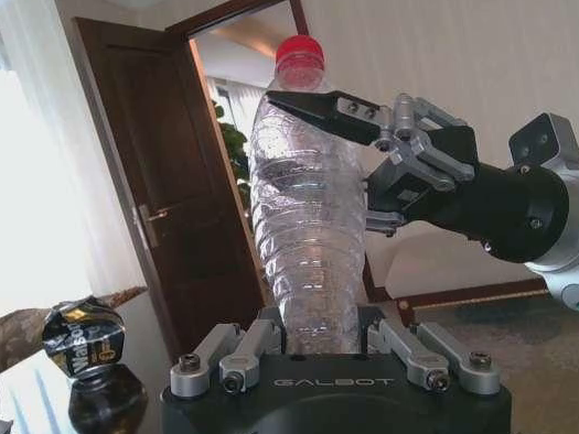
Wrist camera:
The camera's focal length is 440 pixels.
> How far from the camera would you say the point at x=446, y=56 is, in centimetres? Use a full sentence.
The camera is separated from the point at x=446, y=56 by 233.3 centimetres.
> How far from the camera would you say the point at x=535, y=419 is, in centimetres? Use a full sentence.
The camera is separated from the point at x=535, y=419 by 126.6 centimetres.
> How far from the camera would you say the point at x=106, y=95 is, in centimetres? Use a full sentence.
The camera is separated from the point at x=106, y=95 by 225.2 centimetres.
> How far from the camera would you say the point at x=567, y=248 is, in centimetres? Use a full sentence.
The camera is separated from the point at x=567, y=248 by 27.4 centimetres.
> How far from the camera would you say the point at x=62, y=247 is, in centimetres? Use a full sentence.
The camera is separated from the point at x=62, y=247 by 303.1 centimetres.
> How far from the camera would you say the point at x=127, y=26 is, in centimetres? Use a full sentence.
The camera is separated from the point at x=127, y=26 by 242.9 centimetres.
